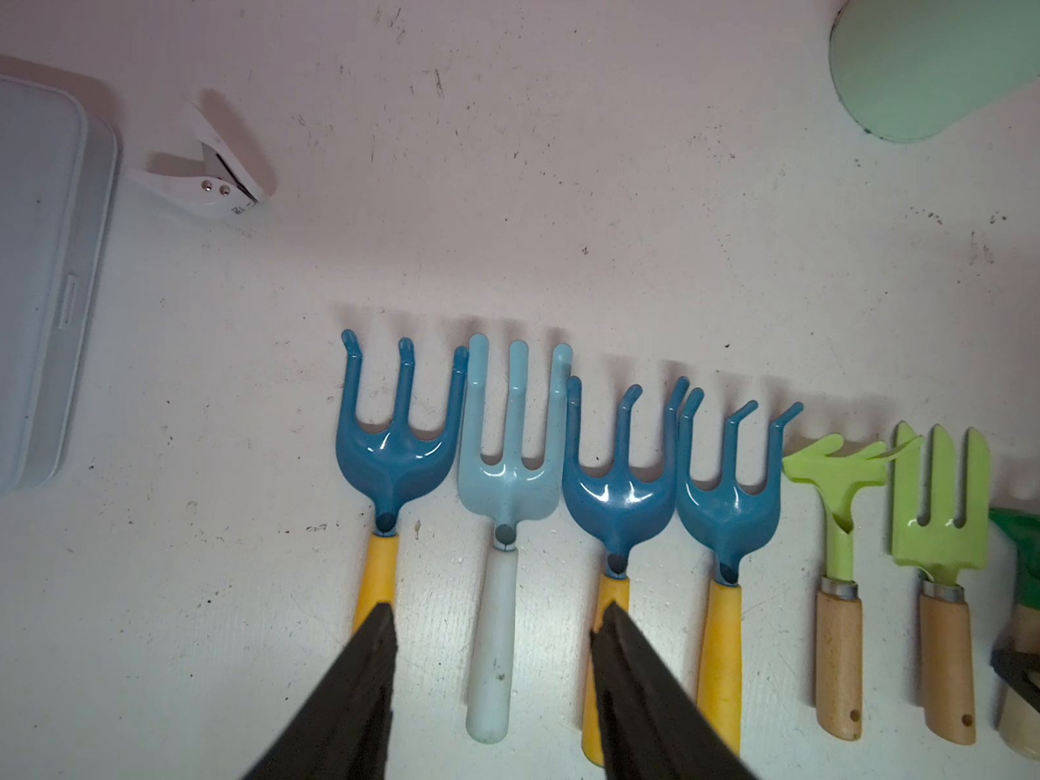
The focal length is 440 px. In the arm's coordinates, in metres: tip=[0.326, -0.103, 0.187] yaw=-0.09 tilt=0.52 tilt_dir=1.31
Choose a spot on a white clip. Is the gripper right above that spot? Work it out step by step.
White clip: at (213, 177)
Going straight down, the gripper lands at: (465, 487)
Offset right in the image ~ -0.138 m
Offset up in the image ~ 0.162 m
Image right, in the arm's axes = (cos(yaw), sin(yaw)) = (cos(-0.09), sin(-0.09)) = (0.996, -0.090)
Image up, in the arm's axes = (-sin(yaw), cos(yaw)) = (0.090, 0.996)
Move = offset right * image right + offset up * image up = -0.138 * (0.996, -0.090) + 0.162 * (0.090, 0.996) = (-0.123, 0.174) m
Target = tip + move = (0.326, -0.103) + (-0.123, 0.174) = (0.203, 0.071) m
Length of the move = sqrt((-0.123)**2 + 0.174**2) = 0.213 m
Lined up (within 0.02 m)? 0.213 >= 0.02, so no
